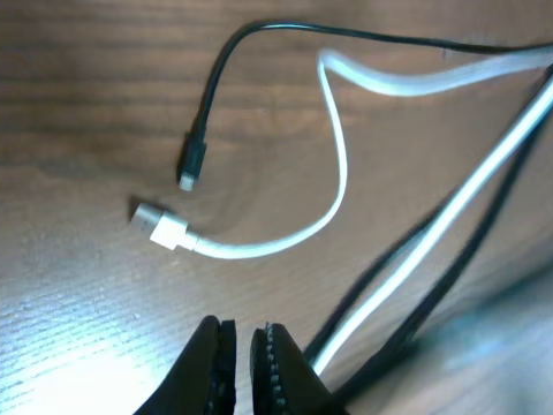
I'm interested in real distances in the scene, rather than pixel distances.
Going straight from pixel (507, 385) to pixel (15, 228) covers 43.7 cm.
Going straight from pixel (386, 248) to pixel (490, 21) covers 24.9 cm.
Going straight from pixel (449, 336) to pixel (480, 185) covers 13.8 cm.
